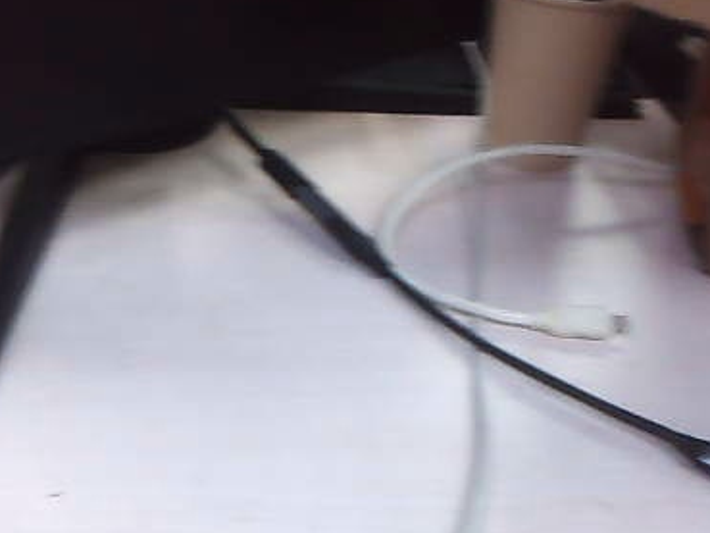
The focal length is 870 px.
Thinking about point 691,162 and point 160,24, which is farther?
point 691,162

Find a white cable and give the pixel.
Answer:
(505, 316)

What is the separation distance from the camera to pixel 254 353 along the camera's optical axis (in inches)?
12.92

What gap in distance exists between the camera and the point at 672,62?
1.916 feet

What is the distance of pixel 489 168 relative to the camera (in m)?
0.475

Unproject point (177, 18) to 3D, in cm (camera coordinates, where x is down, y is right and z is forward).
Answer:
(-10.0, -7.2, 36.0)

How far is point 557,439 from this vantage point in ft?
0.993

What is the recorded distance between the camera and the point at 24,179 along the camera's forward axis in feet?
1.306

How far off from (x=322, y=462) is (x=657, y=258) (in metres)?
0.209

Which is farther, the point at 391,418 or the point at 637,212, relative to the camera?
the point at 637,212

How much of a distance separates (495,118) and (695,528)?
0.260 metres

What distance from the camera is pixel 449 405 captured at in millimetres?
313

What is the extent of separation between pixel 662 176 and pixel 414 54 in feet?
0.495

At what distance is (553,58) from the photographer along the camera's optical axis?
1.442 ft

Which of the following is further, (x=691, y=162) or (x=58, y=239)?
(x=691, y=162)

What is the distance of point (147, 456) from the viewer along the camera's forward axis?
280mm

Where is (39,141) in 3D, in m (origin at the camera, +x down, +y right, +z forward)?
(-0.049, -0.124, 0.347)

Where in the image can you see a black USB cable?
[553,372]

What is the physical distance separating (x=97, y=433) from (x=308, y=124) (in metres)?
0.265
